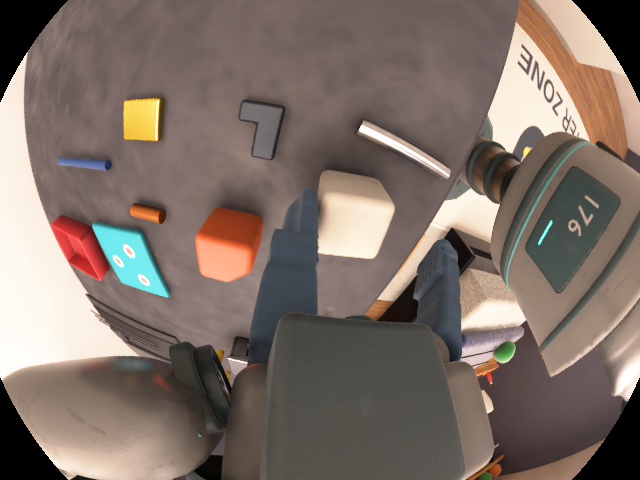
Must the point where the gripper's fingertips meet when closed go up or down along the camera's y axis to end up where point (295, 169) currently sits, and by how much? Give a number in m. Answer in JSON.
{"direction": "up", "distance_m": 0.036}

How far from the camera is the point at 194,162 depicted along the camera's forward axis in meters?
0.15

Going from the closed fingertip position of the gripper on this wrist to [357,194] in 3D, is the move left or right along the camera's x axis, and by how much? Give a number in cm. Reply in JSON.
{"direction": "right", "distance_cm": 2.9}

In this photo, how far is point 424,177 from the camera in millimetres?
163

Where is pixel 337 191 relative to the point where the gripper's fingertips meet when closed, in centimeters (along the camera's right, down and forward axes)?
(1.6, -0.9, -2.2)

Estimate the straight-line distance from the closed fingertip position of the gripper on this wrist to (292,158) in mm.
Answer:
47

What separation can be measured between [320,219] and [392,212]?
4.7cm

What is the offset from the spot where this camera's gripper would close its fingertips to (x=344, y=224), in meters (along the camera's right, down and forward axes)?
(0.021, 0.011, -0.014)

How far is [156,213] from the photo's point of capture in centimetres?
16.8

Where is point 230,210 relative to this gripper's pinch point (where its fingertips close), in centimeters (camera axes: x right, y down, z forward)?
(-7.6, -0.6, 2.7)

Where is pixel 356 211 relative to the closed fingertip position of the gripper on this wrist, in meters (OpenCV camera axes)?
(0.028, 0.003, -0.021)

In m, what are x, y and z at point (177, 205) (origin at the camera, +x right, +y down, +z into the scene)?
(-0.145, -0.035, 0.178)

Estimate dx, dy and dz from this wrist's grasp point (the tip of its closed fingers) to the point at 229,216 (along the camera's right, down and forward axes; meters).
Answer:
(-0.073, 0.000, 0.020)

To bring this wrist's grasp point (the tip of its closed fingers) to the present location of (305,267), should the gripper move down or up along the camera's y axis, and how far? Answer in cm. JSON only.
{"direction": "down", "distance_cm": 3.1}

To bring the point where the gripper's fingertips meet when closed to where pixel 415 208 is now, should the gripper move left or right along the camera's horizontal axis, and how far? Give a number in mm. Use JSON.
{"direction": "right", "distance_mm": 96}

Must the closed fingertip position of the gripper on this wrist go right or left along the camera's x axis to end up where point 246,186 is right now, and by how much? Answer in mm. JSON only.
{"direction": "left", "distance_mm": 58}

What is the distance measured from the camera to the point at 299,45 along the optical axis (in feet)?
0.33

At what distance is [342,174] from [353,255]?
62mm

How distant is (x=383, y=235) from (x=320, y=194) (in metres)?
0.05

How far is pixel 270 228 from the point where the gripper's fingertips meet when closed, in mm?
65
